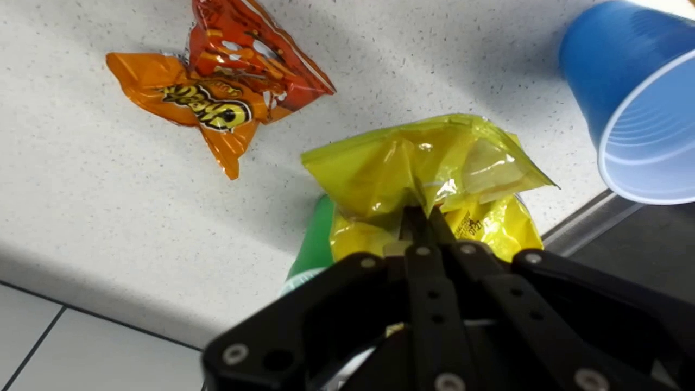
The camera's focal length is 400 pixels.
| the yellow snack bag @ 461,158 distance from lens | 15.8 centimeters |
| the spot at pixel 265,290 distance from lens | 47.2 centimeters |
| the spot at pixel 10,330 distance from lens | 46.3 centimeters |
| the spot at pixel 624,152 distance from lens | 24.2 centimeters |
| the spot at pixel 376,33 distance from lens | 28.2 centimeters |
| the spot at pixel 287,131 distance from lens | 33.6 centimeters |
